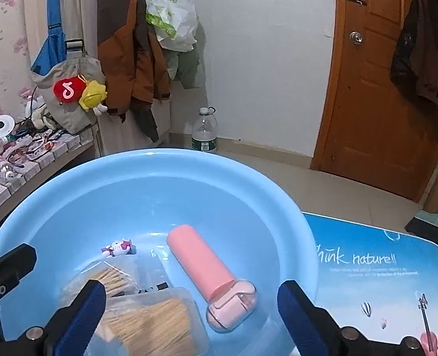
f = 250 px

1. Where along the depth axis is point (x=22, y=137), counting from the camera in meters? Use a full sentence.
The depth of point (x=22, y=137) is 0.770 m.
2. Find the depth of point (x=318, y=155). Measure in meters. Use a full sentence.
From the viewpoint of this photo, point (x=318, y=155) is 1.508 m away.
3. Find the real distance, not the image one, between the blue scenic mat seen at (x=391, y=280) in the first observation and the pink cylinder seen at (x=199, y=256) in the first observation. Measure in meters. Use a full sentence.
The segment joining the blue scenic mat seen at (x=391, y=280) in the first observation and the pink cylinder seen at (x=199, y=256) in the first observation has a length of 0.250 m.
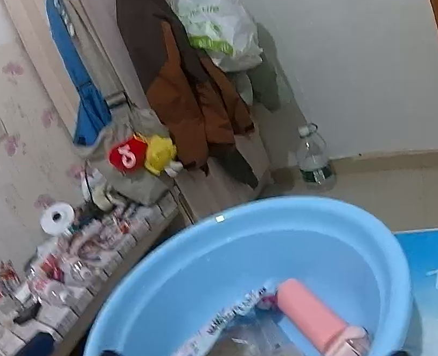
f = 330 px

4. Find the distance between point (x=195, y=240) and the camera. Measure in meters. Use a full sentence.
The range from the camera to point (x=195, y=240) is 0.319 m.
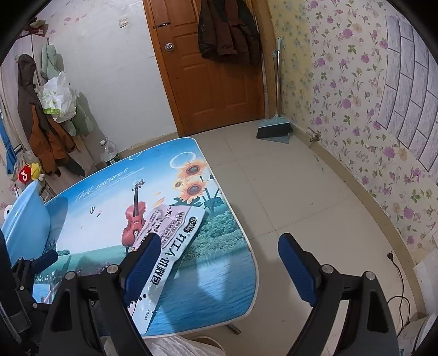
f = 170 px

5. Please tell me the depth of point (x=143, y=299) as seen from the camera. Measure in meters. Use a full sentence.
Point (x=143, y=299) has a depth from the camera of 0.119 m.
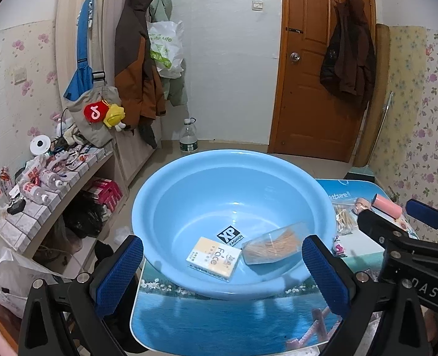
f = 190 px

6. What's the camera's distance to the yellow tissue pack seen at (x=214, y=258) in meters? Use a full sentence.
Measured from the camera, the yellow tissue pack seen at (x=214, y=258) is 0.235 m away.
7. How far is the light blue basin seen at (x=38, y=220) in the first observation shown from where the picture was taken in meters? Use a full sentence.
The z-distance from the camera to the light blue basin seen at (x=38, y=220) in the first observation shown is 0.184 m.
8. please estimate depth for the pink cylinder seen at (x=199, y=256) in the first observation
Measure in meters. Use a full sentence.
In camera coordinates, the pink cylinder seen at (x=199, y=256) in the first observation has a depth of 0.224 m.
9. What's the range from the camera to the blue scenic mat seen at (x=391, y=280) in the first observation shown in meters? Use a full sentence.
The scene depth at the blue scenic mat seen at (x=391, y=280) in the first observation shown is 0.238 m.
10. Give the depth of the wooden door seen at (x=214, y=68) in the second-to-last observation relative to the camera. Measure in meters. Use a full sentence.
From the lens, the wooden door seen at (x=214, y=68) in the second-to-last observation is about 1.217 m away.
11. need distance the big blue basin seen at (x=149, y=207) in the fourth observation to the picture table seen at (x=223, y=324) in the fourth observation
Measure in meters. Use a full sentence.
Measured point to point, the big blue basin seen at (x=149, y=207) in the fourth observation and the picture table seen at (x=223, y=324) in the fourth observation are 0.176 m apart.
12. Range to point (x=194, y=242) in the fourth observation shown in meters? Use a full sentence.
The distance from the camera to point (x=194, y=242) in the fourth observation shown is 0.283 m.
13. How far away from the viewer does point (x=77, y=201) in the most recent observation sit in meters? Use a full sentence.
The distance from the camera to point (x=77, y=201) in the most recent observation is 0.812 m.
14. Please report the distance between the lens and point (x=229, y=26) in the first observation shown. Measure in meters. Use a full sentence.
The camera is separated from point (x=229, y=26) in the first observation shown by 1.248 m.
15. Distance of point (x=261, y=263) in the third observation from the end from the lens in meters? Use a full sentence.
Relative to the camera, point (x=261, y=263) in the third observation from the end sits at a depth of 0.321 m.
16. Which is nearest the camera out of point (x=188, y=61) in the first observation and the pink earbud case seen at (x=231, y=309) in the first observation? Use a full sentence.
Comparing point (x=188, y=61) in the first observation and the pink earbud case seen at (x=231, y=309) in the first observation, the smaller distance from the camera belongs to the pink earbud case seen at (x=231, y=309) in the first observation.
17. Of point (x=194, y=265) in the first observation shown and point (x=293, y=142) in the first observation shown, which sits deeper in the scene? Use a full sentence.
Between point (x=194, y=265) in the first observation shown and point (x=293, y=142) in the first observation shown, the greater distance from the camera belongs to point (x=293, y=142) in the first observation shown.
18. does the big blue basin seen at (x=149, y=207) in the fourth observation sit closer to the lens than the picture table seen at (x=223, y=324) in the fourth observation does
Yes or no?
no
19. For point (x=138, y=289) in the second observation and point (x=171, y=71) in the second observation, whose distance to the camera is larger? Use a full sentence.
In terms of distance to the camera, between point (x=138, y=289) in the second observation and point (x=171, y=71) in the second observation the larger belongs to point (x=171, y=71) in the second observation.
